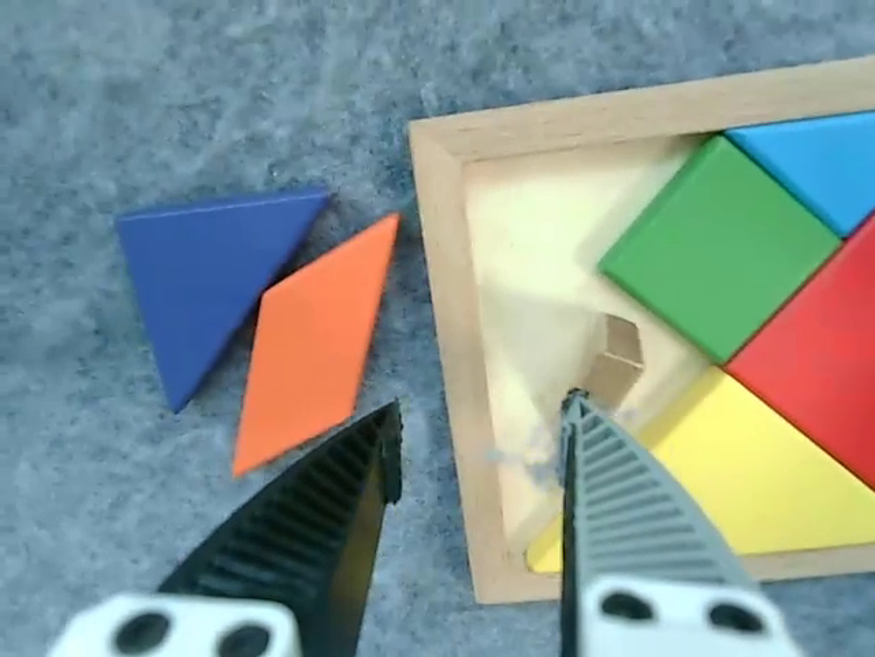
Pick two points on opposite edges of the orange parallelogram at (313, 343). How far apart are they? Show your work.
True size ≈ 2.5 cm
Edge pixels: (256, 330), (365, 356)
Apparent size = √((365 - 256)² + (356 - 330)²) = 112 px
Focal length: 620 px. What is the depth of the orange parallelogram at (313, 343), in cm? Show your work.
Depth = focal length × true size / apparent size = 620 × 2.5 / 112 = 13.8 cm
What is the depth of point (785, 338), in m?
0.13
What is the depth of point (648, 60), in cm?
12.6
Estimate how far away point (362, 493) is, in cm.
10.3
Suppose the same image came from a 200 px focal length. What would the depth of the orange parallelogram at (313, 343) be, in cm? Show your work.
Depth = focal length × true size / apparent size = 200 × 2.5 / 112 = 4.5 cm
